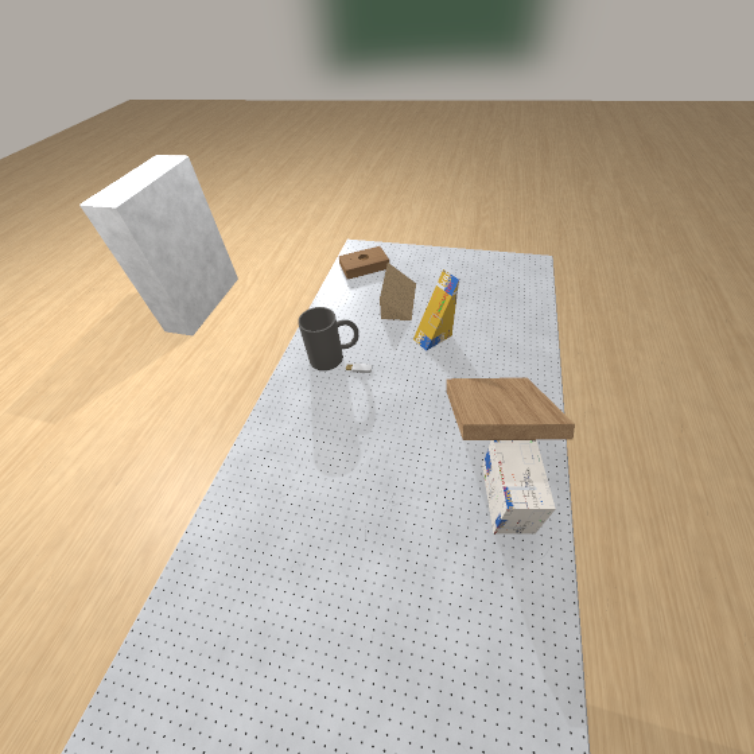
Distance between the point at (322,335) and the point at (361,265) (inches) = 12.1 inches
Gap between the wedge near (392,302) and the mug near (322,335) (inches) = 3.9 inches
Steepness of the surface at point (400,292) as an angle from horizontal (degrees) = 40°
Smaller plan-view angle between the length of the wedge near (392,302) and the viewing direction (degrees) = 12°
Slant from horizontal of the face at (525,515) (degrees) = 89°
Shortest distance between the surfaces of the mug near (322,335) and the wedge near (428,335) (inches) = 4.5 inches
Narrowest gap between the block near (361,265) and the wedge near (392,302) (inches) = 2.0 inches
